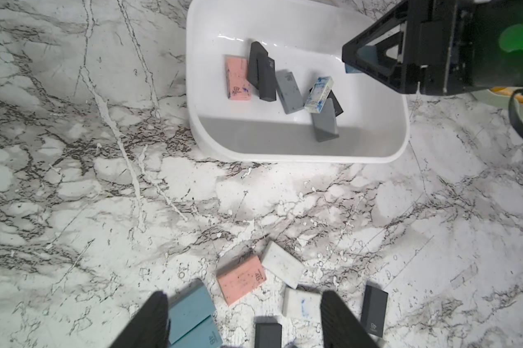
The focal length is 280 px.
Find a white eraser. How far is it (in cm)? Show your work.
Position in the image: (278, 261)
Endpoints: (264, 251), (300, 278)
Size in pixels = √((300 - 264)² + (278 - 251)²) = 45 px
Physical size ≈ 4.5 cm
Distance = focal length · physical size / size in pixels = 280 · 4.5 / 45 = 28.0 cm
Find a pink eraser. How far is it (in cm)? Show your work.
Position in the image: (237, 282)
Endpoints: (222, 291), (262, 267)
Size in pixels = √((262 - 222)² + (291 - 267)²) = 47 px
Physical size ≈ 4.3 cm
Distance = focal length · physical size / size in pixels = 280 · 4.3 / 47 = 25.6 cm
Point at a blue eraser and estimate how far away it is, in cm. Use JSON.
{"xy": [202, 340], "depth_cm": 23.7}
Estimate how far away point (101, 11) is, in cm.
27.5
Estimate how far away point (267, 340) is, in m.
0.25
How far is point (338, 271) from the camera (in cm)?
30.3
